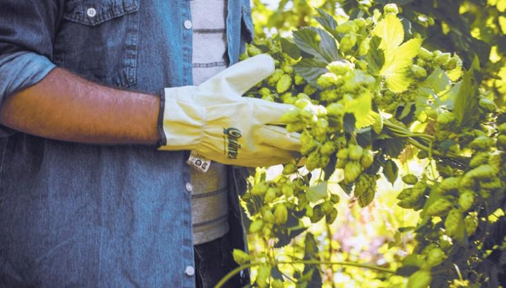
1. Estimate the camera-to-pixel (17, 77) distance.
1.47 meters
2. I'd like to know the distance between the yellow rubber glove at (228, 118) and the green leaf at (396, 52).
0.30 meters
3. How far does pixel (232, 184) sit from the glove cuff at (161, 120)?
0.28 meters
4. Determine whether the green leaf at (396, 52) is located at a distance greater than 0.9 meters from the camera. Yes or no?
Yes
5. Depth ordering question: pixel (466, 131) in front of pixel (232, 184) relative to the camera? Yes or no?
Yes
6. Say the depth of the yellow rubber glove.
1.57 meters
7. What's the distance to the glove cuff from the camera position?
1.55 meters
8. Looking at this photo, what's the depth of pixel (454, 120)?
1.36 meters
